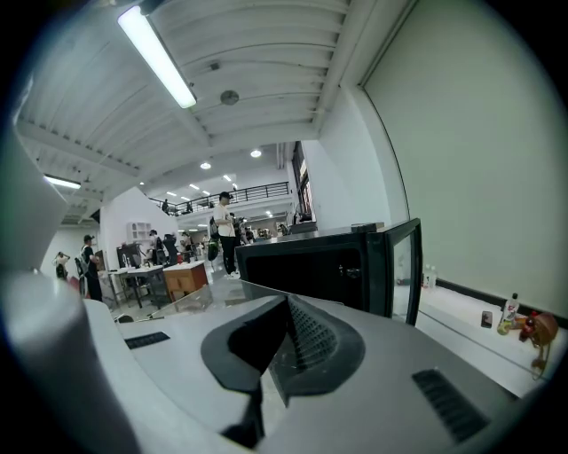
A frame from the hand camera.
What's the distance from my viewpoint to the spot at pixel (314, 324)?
approx. 7.3 cm
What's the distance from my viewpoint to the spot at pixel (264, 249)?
approx. 52.1 cm
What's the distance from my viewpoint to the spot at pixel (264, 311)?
approx. 7.7 cm
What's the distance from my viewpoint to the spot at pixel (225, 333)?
approx. 5.2 cm
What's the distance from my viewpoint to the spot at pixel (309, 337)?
approx. 7.6 cm
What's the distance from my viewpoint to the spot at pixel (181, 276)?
approx. 196.3 cm
